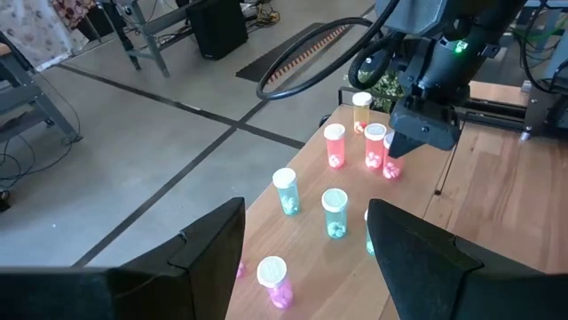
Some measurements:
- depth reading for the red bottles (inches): 15
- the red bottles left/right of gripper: right
